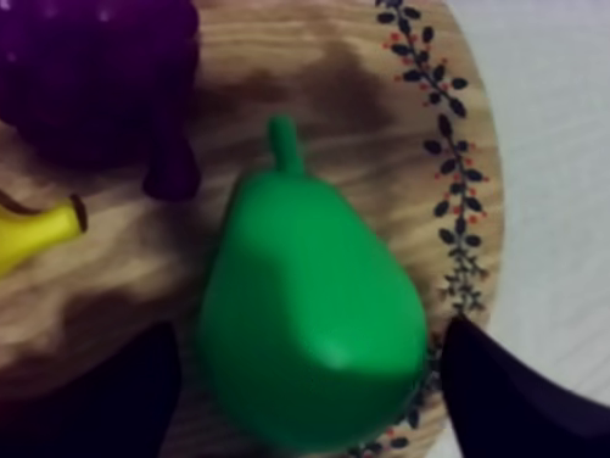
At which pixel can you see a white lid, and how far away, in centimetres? No white lid in view, so I can't say.
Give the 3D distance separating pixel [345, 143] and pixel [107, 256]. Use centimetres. roughly 8.7cm
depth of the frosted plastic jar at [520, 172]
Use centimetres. I can't see the frosted plastic jar here.
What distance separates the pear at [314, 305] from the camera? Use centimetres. roughly 10.4cm
